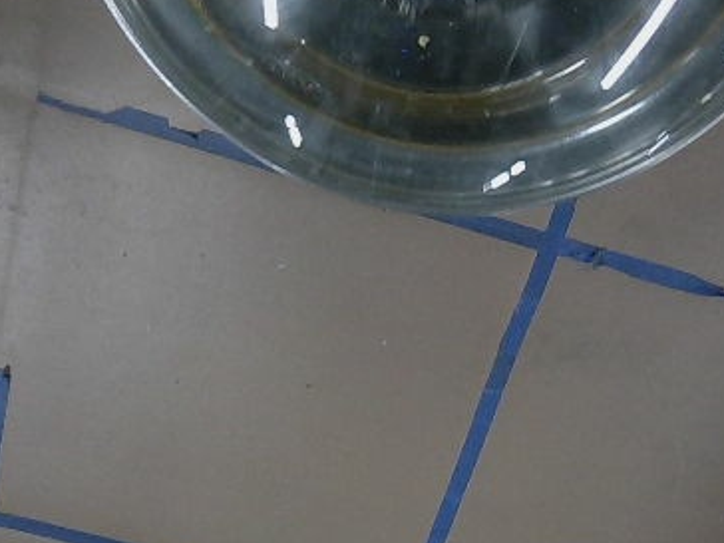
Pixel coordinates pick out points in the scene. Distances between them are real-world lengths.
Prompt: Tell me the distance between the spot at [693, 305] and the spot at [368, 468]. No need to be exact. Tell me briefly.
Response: Looks like 19 cm.

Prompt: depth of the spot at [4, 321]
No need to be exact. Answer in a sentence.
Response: I'd estimate 47 cm.

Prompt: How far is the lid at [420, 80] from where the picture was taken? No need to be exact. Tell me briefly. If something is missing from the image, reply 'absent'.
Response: Close to 38 cm.

